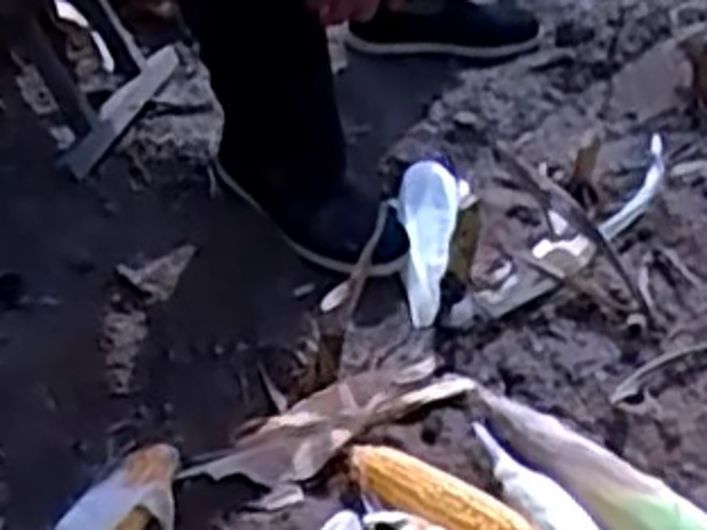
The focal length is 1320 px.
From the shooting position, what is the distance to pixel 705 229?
4.777ft

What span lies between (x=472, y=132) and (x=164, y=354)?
1.738ft

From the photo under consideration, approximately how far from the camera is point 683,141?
1653 mm

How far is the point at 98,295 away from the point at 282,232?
20.8cm

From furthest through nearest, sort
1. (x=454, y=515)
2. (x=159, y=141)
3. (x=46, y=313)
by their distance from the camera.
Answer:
(x=159, y=141)
(x=46, y=313)
(x=454, y=515)

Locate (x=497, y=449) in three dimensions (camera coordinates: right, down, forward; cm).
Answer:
(11.6, 15.1, 112.2)

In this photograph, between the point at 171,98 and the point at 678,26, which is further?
the point at 678,26

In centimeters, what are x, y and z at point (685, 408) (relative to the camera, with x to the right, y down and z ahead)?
(28.8, 12.4, 121.2)

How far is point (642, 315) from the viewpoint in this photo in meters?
1.325

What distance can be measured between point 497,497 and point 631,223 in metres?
0.496

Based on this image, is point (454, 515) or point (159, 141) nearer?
point (454, 515)

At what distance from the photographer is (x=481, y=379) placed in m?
1.253

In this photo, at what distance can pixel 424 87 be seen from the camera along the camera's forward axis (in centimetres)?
169.1

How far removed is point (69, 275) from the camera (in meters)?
1.320

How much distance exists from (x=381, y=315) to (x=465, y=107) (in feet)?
1.314

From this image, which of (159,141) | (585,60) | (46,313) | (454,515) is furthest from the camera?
(585,60)

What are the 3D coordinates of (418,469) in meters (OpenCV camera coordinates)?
(0.049, 0.159, 1.058)

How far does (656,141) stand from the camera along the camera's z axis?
1.623 metres

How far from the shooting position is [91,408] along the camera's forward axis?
3.863 feet

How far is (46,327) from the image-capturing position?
1.251 meters

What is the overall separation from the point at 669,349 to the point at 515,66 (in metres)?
0.584

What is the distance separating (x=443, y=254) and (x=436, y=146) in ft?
0.617

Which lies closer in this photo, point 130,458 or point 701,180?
point 130,458
